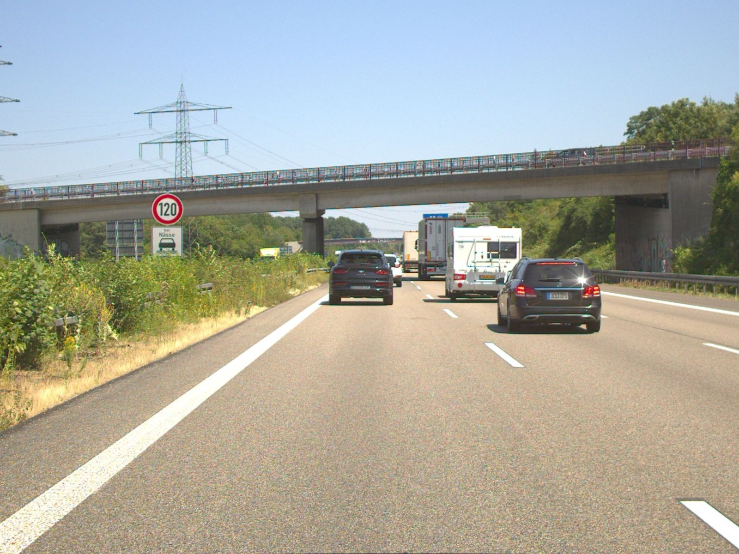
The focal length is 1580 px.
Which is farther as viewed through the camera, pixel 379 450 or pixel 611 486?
pixel 379 450

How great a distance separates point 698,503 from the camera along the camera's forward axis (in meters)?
9.76

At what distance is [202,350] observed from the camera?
24845 mm

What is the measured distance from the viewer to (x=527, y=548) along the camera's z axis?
831 centimetres

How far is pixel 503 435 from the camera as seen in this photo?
13455 millimetres

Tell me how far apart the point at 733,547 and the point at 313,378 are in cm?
1147

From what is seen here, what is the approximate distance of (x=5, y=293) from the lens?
695 inches

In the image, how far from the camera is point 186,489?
33.9ft

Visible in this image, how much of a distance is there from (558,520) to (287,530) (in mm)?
1583

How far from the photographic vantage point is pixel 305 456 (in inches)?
462

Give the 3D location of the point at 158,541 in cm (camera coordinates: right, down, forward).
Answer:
(-111, 139, 838)

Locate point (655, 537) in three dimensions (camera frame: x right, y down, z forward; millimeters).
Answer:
(1563, 1411, 8623)

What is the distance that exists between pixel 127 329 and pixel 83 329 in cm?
276

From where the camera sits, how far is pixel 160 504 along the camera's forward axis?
31.4 ft

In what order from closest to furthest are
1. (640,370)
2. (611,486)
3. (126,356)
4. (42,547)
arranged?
(42,547) < (611,486) < (640,370) < (126,356)

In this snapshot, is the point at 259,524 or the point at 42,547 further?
the point at 259,524

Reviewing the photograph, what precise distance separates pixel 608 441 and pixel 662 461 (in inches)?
52.8

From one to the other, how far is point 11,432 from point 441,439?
12.0ft

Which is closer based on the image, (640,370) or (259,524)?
(259,524)

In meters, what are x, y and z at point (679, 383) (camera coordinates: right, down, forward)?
(3.71, 1.27, 18.88)

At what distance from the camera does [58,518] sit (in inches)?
360

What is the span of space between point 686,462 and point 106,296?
13.3m

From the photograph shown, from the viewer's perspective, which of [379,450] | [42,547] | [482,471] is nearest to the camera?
[42,547]
